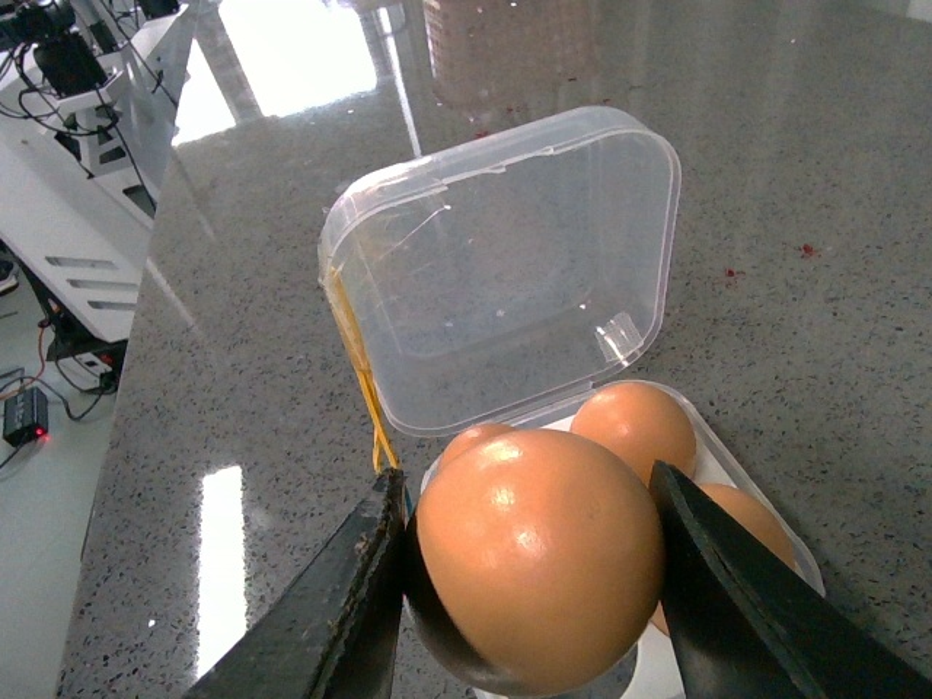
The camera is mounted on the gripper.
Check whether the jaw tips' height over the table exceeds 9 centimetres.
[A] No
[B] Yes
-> [B] Yes
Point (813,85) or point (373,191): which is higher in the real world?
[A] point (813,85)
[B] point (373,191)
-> [B] point (373,191)
